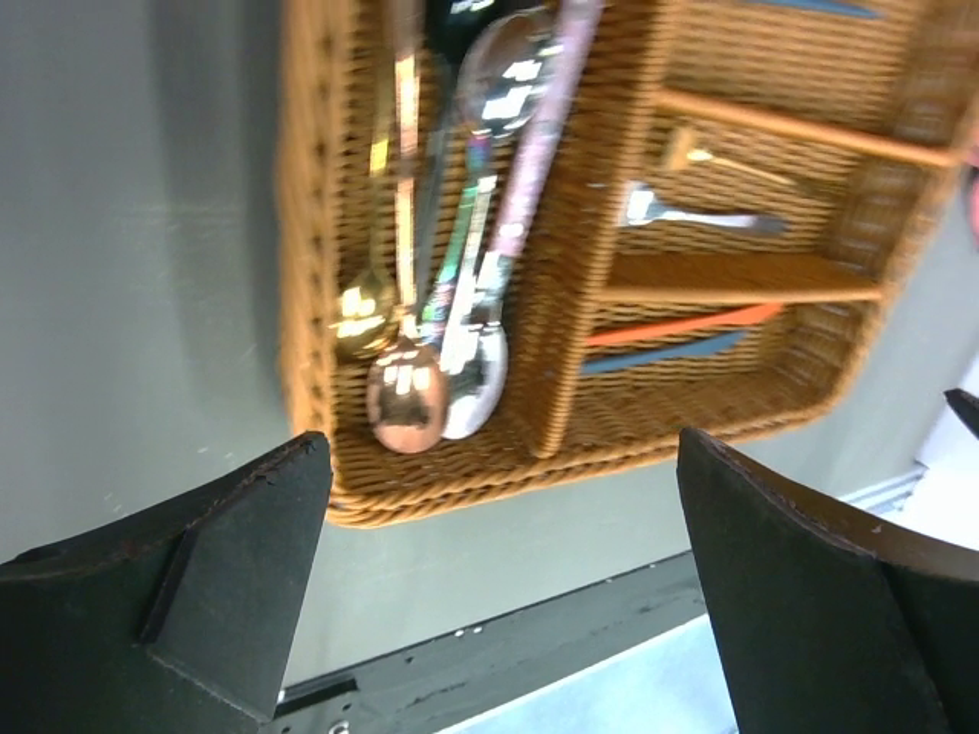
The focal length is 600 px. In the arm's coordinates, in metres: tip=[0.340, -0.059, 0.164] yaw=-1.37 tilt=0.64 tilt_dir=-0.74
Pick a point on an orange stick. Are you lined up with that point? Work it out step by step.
Orange stick: at (753, 314)
Spot straight below the gripper: (340, 281)
Gap right in the image ≈ 0.284 m
Gap up in the image ≈ -0.084 m
Image right, in the arm's axes = (cos(yaw), sin(yaw)) = (cos(-1.37), sin(-1.37)) = (0.199, -0.980)
Image up, in the arm's axes = (-sin(yaw), cos(yaw)) = (0.980, 0.199)
Move = gap right × image right + gap up × image up = 0.284 × (0.199, -0.980) + (-0.084) × (0.980, 0.199) = (-0.026, -0.295) m
New position = tip + move = (0.340, -0.059) + (-0.026, -0.295) = (0.314, -0.354) m
Distance to move = √((-0.026)² + (-0.295)²) = 0.296 m
Lined up (within 0.02 m)? 0.296 ≥ 0.02, so no
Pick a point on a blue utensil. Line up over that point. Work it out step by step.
Blue utensil: at (705, 347)
Spot straight below the gripper: (340, 281)
Gap right in the image ≈ 0.242 m
Gap up in the image ≈ -0.099 m
Image right, in the arm's axes = (cos(yaw), sin(yaw)) = (cos(-1.37), sin(-1.37)) = (0.199, -0.980)
Image up, in the arm's axes = (-sin(yaw), cos(yaw)) = (0.980, 0.199)
Move = gap right × image right + gap up × image up = 0.242 × (0.199, -0.980) + (-0.099) × (0.980, 0.199) = (-0.049, -0.257) m
New position = tip + move = (0.340, -0.059) + (-0.049, -0.257) = (0.291, -0.316) m
Distance to move = √((-0.049)² + (-0.257)²) = 0.262 m
Lined up to begin with (within 0.02 m)? 0.262 ≥ 0.02, so no
